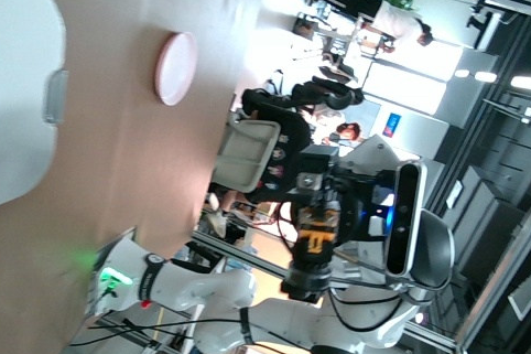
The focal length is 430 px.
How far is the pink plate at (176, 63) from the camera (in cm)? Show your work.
Actual size: about 18.0 cm
Edge pixels: (164, 102), (188, 32)
Size in pixels = sqrt((188 - 164)^2 + (102 - 32)^2) = 74 px
Distance from the camera = focal length * actual size / size in pixels = 430 * 18.0 / 74 = 104.6 cm
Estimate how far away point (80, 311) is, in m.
1.100
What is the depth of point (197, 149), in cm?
148.7
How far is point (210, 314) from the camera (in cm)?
103.3
